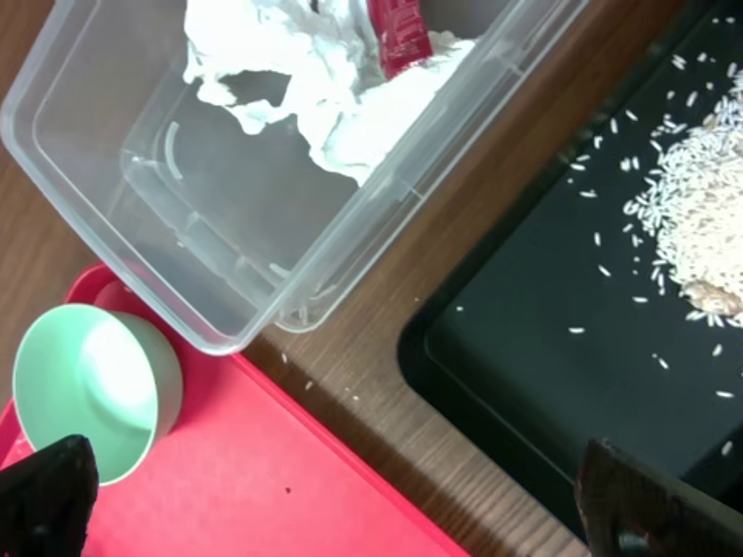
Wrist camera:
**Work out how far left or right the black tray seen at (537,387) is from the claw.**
right 11 cm

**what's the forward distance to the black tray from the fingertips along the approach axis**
16 cm

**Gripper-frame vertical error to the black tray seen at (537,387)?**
down 10 cm

